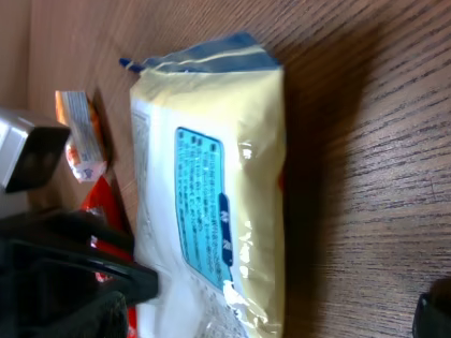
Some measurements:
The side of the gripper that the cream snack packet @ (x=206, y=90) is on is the left.
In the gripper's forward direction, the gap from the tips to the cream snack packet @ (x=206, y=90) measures 6.0 centimeters.
